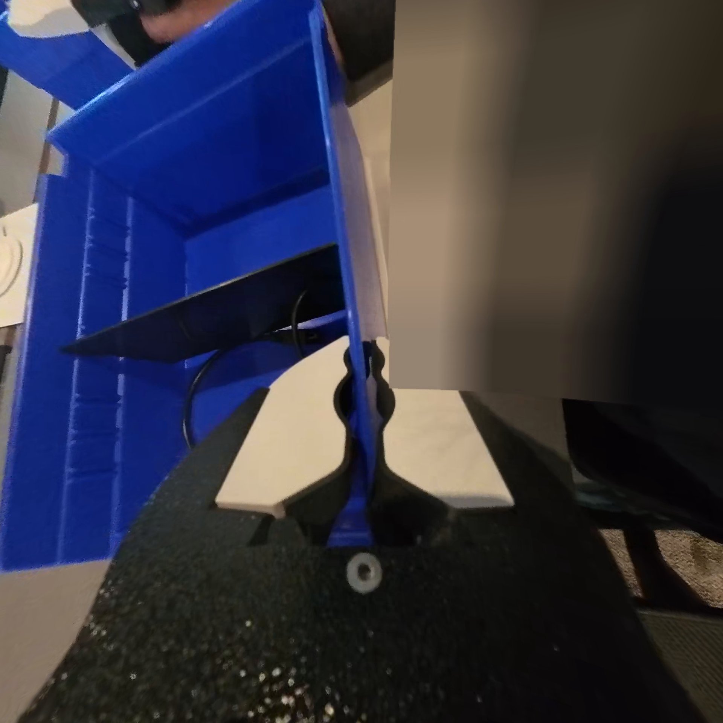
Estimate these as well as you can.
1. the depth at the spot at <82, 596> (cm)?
Close to 27.0 cm.
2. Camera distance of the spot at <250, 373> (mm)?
Approximately 247 mm.
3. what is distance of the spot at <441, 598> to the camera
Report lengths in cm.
It's roughly 4.7 cm from the lens.
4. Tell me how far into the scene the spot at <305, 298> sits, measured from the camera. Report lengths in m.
0.179 m or so.
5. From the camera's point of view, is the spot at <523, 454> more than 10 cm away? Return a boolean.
false
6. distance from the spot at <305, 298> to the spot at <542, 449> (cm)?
About 16.1 cm, straight-line.
